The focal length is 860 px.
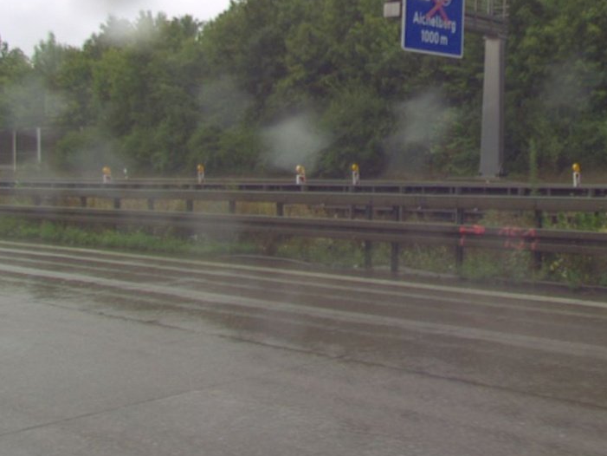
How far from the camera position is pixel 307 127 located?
4998cm

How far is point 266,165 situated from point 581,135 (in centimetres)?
1976

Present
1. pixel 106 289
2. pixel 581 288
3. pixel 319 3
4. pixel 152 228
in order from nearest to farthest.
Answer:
pixel 581 288 → pixel 106 289 → pixel 152 228 → pixel 319 3

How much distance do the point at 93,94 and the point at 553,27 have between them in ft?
142

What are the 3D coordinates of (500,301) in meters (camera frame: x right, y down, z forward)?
(2.67, 0.96, 11.61)

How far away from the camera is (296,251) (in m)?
14.7

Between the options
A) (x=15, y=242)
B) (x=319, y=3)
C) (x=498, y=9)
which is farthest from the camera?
(x=319, y=3)

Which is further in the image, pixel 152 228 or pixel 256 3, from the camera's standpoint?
pixel 256 3

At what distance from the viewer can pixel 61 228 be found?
1963cm

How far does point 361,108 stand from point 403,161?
11.9 ft

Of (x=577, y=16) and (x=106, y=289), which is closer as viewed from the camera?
(x=106, y=289)

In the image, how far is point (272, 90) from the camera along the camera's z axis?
53.7 m

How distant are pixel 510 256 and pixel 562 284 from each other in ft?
7.42

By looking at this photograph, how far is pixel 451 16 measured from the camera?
115ft

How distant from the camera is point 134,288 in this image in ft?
36.8

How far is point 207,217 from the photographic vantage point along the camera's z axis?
54.0 feet

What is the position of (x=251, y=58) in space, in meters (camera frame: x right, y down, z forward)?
(-3.28, -10.45, 54.64)

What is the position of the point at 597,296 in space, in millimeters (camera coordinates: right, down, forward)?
(3644, 834, 10496)

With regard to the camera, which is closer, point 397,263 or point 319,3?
point 397,263

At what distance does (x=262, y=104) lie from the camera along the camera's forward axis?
5596 cm

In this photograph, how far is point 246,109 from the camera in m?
55.2

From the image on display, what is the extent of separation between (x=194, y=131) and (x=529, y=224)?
1845 inches

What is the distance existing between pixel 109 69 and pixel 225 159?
20803 mm
